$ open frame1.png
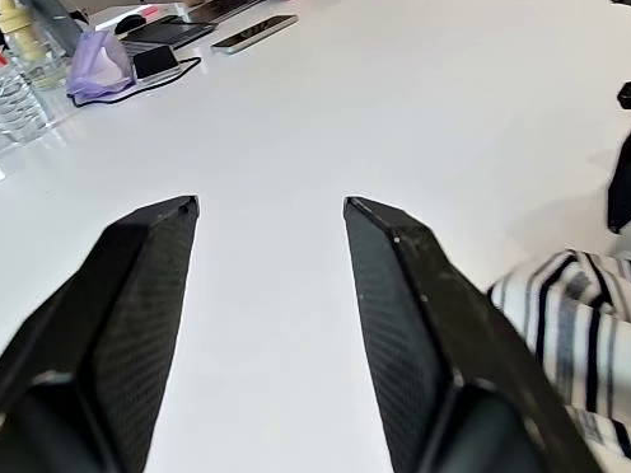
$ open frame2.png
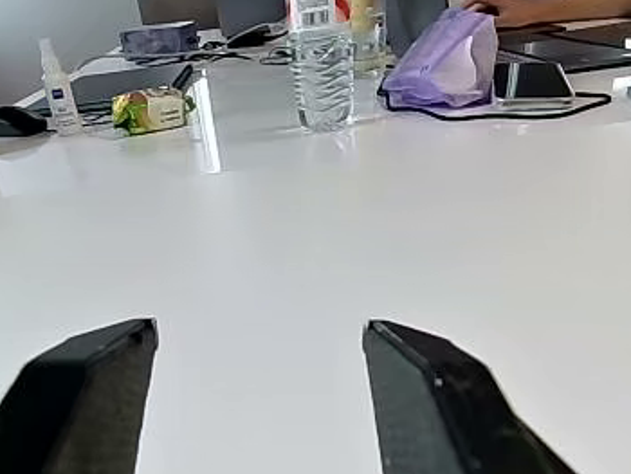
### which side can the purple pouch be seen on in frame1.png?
Left

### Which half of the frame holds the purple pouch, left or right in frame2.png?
Right

